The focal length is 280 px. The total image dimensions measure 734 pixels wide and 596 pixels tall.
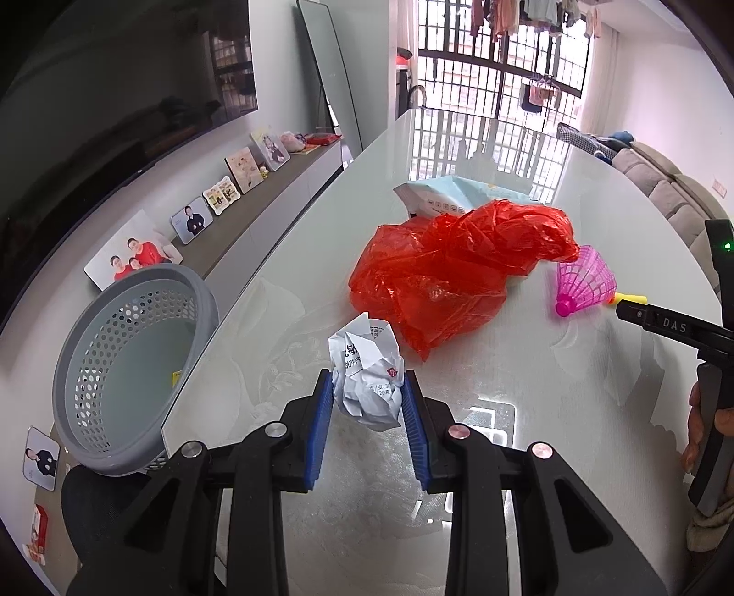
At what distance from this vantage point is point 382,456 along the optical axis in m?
0.142

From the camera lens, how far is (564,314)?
0.642ft

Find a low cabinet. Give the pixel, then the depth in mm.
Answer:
(256, 206), 1018 mm

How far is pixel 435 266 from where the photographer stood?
147mm

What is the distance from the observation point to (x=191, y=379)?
0.172 m

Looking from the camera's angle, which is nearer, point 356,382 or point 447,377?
point 356,382

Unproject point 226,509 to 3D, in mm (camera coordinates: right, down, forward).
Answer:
(-74, 106, 105)

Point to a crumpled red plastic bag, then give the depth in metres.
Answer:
(453,270), 0.140 metres

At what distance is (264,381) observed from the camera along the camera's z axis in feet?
0.569

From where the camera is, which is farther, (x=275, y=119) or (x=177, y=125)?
(x=275, y=119)

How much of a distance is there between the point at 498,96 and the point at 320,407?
4087 millimetres

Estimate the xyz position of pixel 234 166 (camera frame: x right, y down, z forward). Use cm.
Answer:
(-57.5, -60.7, 101.1)

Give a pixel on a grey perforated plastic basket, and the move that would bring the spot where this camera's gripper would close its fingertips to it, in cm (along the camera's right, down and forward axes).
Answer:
[132,366], offset (-36.2, 5.7, 18.4)

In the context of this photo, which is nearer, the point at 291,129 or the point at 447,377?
the point at 447,377

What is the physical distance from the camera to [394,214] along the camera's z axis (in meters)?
0.299

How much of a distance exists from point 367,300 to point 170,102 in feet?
3.356

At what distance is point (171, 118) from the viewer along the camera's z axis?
611 mm

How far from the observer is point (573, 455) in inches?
5.17

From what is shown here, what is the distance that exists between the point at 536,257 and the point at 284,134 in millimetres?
1600

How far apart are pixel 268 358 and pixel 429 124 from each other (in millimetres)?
713
